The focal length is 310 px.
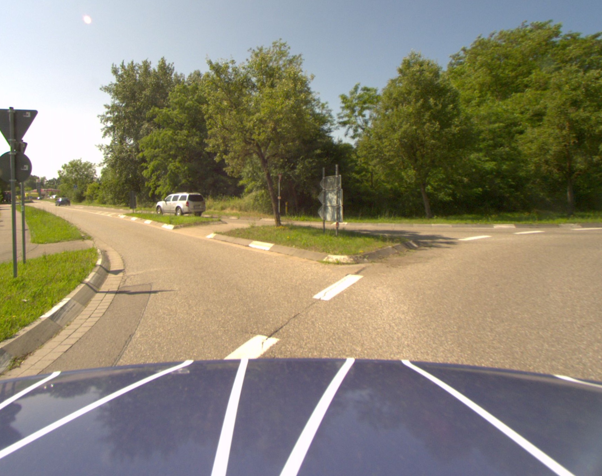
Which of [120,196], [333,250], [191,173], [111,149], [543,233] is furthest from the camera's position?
[120,196]

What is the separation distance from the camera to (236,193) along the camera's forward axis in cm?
3330

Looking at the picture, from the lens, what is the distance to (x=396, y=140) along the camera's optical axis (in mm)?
15515

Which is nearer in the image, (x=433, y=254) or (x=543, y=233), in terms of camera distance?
(x=433, y=254)

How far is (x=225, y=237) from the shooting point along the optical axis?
1107cm

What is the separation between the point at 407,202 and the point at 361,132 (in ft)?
19.7

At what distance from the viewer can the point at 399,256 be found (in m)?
8.85

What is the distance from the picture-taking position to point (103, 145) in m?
34.1

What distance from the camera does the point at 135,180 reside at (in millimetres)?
43110

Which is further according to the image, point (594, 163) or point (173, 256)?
point (594, 163)

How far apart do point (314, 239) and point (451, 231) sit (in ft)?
25.3

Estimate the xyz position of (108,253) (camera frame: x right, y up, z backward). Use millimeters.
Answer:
(-6238, -523, -9263)

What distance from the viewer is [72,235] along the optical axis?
11649 millimetres

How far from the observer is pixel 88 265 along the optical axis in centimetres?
677

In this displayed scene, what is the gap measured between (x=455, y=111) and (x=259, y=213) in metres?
14.0

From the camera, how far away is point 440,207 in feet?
74.3

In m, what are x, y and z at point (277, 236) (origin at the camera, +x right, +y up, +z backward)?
(-0.89, 0.05, -10.72)

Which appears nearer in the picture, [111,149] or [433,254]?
[433,254]

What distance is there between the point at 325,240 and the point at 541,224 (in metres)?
11.1

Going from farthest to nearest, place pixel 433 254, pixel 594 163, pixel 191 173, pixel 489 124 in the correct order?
1. pixel 191 173
2. pixel 489 124
3. pixel 594 163
4. pixel 433 254

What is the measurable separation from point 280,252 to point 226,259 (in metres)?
1.48

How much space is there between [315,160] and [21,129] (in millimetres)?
18010

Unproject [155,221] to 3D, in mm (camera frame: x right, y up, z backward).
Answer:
(-8363, 873, -16666)
